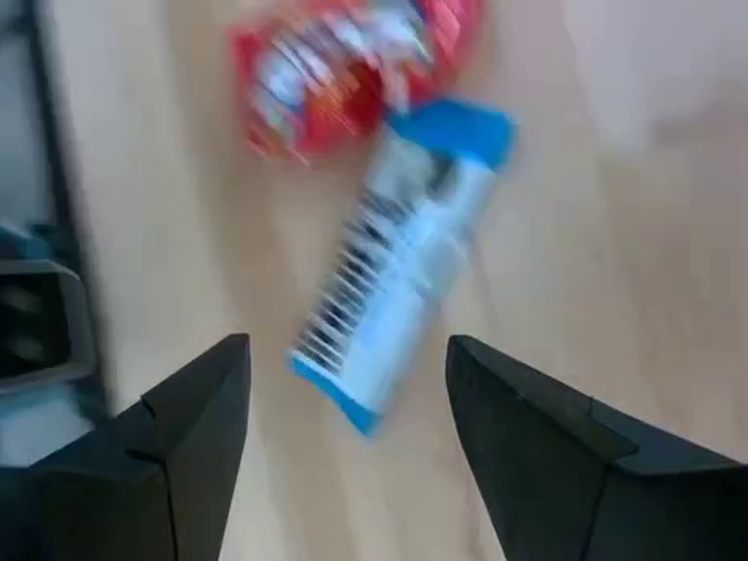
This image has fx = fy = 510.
Input: Robot: what's my move to the red packet near (348,70) in my own frame, on all axes?
Output: That's 0.1 cm to the left, 5.9 cm up and 4.8 cm forward.
Input: To line the hand up with the bar near (398,281), how far left or right, and how far up or down?
Output: About 1.2 cm to the right and 0.7 cm up.
